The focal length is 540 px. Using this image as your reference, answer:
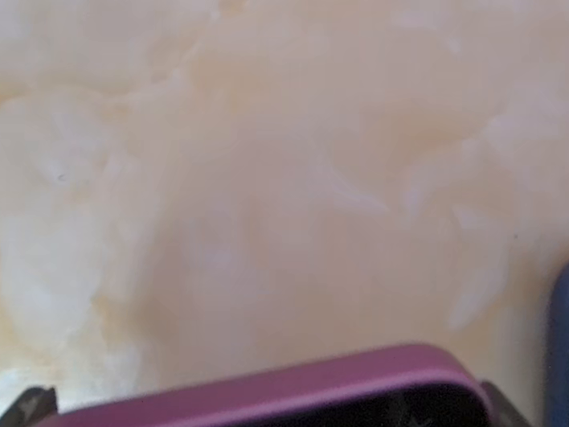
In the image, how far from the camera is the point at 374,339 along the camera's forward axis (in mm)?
132

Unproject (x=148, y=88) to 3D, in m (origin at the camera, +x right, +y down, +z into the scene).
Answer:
(-0.033, -0.028, 0.124)

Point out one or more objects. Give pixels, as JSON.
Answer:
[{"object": "purple phone", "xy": [153, 419]}]

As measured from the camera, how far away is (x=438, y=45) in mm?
127

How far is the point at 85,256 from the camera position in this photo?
126 millimetres

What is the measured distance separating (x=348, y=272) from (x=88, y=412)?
0.070 metres

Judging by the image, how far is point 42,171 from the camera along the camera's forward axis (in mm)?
124

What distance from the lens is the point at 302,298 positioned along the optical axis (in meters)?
0.130

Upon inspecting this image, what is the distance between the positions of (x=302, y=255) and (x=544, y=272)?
0.183 feet

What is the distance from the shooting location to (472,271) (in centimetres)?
13.2

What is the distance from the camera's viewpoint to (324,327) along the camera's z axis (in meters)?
0.131

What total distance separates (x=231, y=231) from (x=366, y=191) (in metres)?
0.033

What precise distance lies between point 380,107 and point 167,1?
0.184ft

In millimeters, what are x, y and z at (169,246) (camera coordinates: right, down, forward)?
(-27, 6, 127)

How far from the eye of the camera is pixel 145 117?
124 mm
